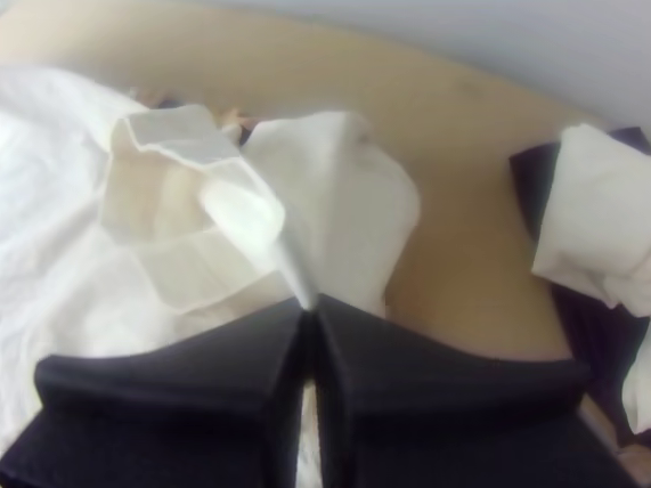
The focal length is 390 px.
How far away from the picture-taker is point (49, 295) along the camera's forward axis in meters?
0.257

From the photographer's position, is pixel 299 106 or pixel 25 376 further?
pixel 299 106

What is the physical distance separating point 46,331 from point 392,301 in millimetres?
266

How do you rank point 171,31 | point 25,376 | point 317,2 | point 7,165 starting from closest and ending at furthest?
point 25,376 → point 7,165 → point 171,31 → point 317,2

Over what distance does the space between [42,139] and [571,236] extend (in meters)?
0.500

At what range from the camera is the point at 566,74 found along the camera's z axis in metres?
0.432

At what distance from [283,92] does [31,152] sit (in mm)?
280

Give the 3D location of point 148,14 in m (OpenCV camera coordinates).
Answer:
(-0.248, -0.315, 0.437)

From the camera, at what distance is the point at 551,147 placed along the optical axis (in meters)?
0.305

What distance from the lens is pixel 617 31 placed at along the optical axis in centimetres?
34.0

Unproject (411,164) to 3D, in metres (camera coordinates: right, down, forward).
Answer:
(0.073, -0.067, 0.324)

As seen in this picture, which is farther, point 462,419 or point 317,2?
point 317,2

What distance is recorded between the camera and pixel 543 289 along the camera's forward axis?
10.77 inches

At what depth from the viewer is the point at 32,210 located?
0.290 metres

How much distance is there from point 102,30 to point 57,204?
11.97 inches

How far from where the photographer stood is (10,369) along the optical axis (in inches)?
8.92

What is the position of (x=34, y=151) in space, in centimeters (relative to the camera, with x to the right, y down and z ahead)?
(-30.7, -9.0, 32.1)

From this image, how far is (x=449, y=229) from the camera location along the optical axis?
0.970ft

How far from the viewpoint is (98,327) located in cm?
25.1

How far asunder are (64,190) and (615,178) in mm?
466

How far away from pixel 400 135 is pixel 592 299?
0.219 m

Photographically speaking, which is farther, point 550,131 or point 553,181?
point 550,131

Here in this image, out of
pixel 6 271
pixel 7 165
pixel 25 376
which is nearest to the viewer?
pixel 25 376
